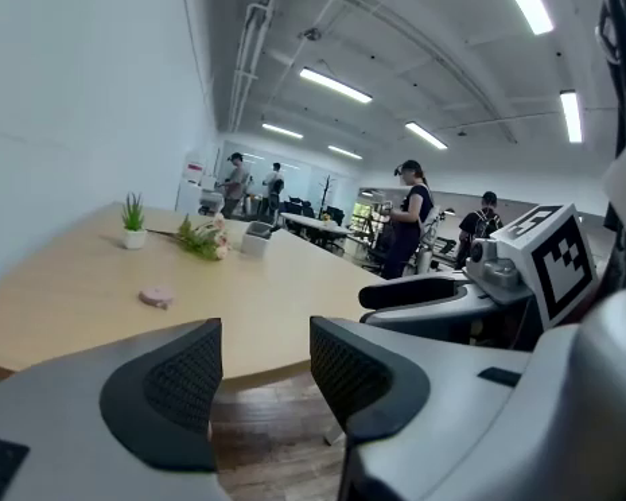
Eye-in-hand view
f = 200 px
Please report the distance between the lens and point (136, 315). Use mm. 214 mm
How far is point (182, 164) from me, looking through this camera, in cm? 214.6 cm
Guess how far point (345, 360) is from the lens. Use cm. 7.7 cm
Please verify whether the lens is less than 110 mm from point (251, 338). No
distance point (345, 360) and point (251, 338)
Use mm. 238 mm
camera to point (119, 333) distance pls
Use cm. 17.4 cm
